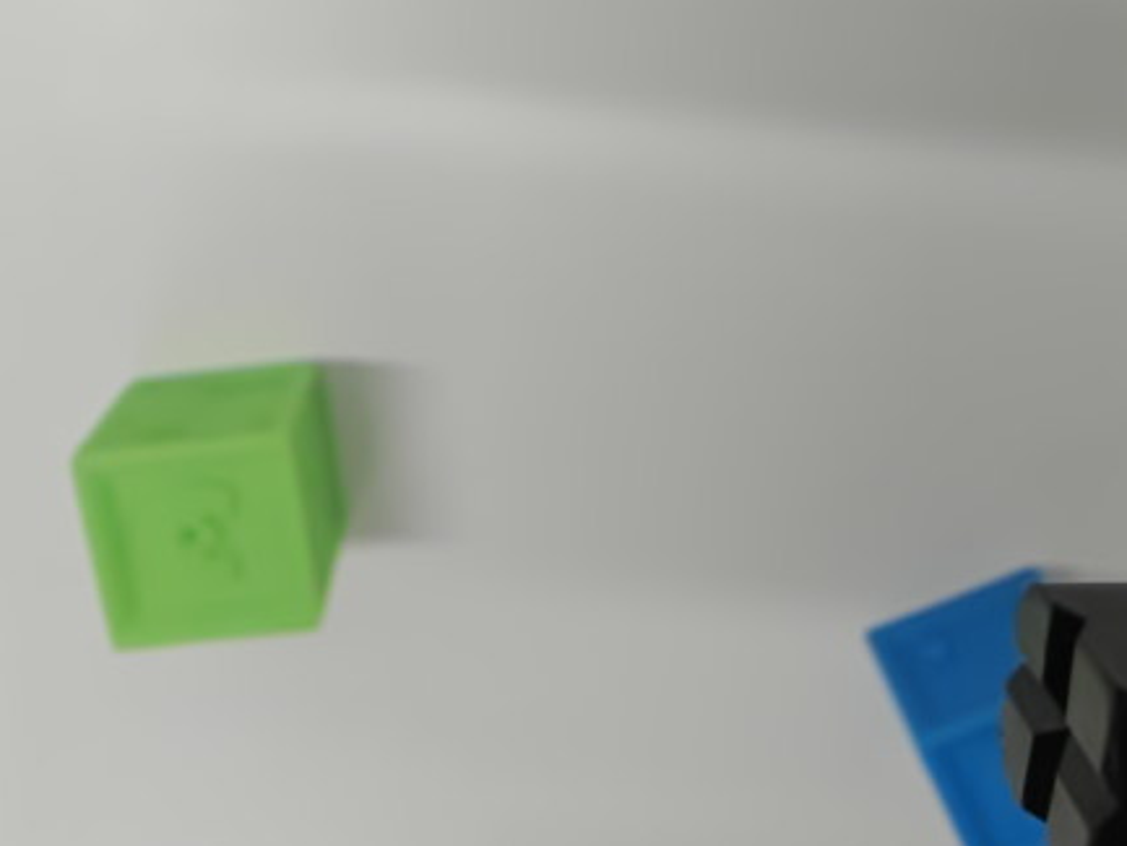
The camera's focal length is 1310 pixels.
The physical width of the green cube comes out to 6.9 cm.
